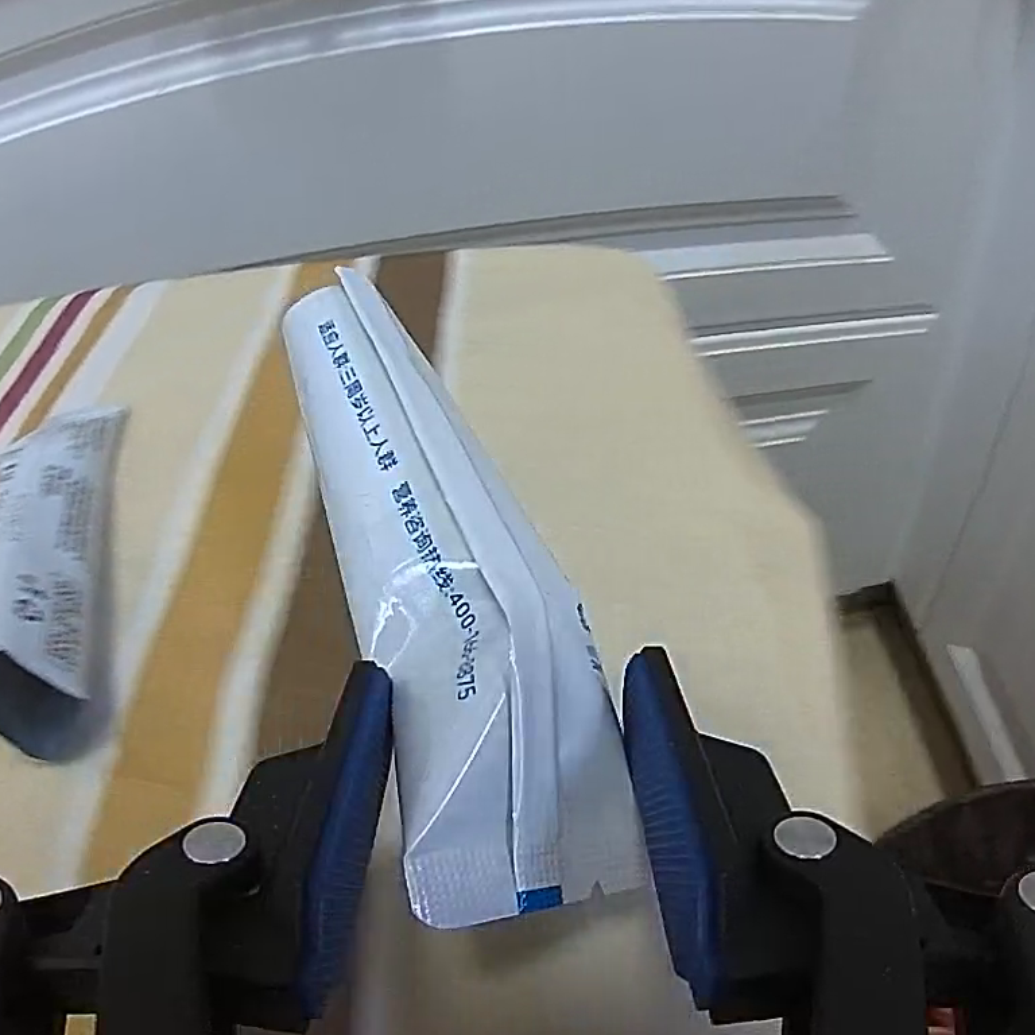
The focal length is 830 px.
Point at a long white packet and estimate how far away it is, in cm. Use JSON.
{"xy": [512, 787], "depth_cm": 10.4}
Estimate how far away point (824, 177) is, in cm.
45.2
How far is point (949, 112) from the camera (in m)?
0.42
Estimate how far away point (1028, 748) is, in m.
0.51
